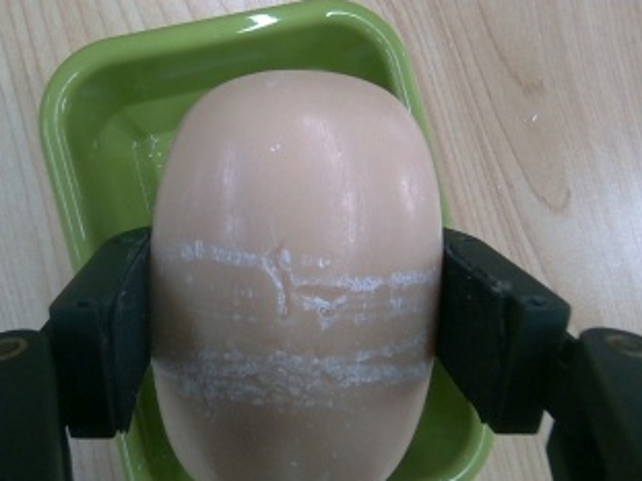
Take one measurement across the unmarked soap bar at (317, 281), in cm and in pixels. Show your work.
True span: about 5.4 cm
Endpoints: (153, 281), (438, 281)
Apparent span = 438 - 153 = 285 px
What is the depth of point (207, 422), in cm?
8.4
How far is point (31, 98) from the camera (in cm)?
13.7
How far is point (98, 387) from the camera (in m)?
0.069
